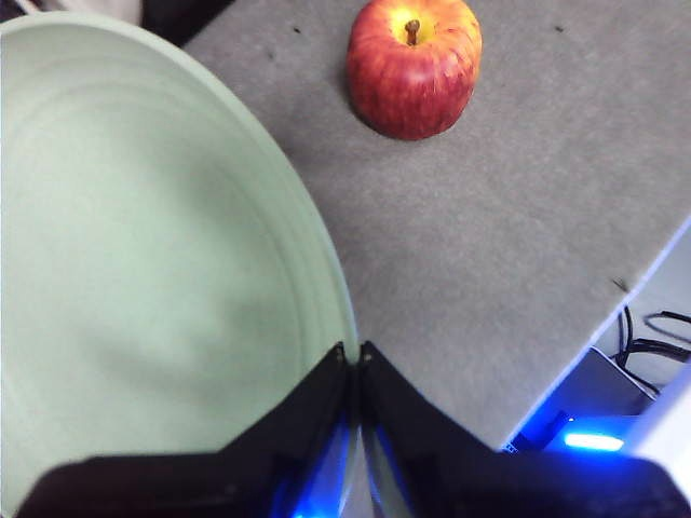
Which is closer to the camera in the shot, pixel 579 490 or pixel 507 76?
pixel 579 490

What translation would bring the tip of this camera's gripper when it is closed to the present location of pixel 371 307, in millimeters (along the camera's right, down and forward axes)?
(10, 0, 139)

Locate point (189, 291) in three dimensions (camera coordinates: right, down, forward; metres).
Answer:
(-0.056, 0.011, 0.168)

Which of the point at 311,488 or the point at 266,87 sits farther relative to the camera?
the point at 266,87

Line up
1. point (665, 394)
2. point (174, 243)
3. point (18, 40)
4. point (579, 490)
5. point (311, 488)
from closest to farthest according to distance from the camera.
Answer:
point (579, 490) → point (311, 488) → point (18, 40) → point (174, 243) → point (665, 394)

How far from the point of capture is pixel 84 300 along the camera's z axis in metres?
0.177

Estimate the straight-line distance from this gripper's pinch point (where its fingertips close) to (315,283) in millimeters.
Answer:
24

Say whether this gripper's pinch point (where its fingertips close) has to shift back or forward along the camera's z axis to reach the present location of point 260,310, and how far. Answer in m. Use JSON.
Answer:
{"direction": "forward", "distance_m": 0.025}

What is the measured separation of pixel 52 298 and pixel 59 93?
0.242 ft

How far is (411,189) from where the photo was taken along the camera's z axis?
0.287 m

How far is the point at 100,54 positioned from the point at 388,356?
0.625 ft

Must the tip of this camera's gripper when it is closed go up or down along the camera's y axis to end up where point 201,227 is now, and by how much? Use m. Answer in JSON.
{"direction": "up", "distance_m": 0.037}

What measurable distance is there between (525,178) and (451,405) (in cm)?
13.5

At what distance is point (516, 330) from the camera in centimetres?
26.4

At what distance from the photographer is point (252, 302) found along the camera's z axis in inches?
6.25

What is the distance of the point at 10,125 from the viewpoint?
155mm

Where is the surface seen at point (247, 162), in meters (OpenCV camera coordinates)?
(-0.029, -0.027, 0.136)

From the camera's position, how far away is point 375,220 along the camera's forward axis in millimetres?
283

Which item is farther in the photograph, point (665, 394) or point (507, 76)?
point (507, 76)

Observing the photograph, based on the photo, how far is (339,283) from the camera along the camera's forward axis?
0.426 ft

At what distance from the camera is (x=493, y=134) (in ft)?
0.961

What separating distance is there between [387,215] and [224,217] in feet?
0.473

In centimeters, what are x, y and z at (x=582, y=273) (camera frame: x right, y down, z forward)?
(12.5, 0.8, 26.9)

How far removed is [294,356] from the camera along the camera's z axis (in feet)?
0.505

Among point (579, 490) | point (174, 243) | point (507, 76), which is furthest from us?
point (507, 76)

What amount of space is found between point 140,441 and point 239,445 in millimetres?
119
